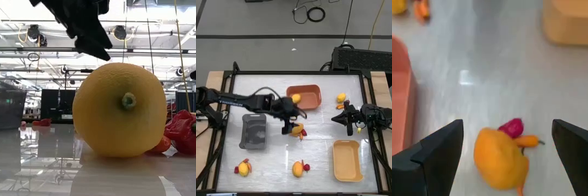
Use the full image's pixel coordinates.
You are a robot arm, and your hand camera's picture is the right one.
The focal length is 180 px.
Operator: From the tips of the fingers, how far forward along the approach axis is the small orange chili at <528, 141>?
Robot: Roughly 11 cm
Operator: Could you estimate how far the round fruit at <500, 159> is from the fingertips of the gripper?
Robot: Roughly 9 cm
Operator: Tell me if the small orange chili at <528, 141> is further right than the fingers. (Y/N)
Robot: Y
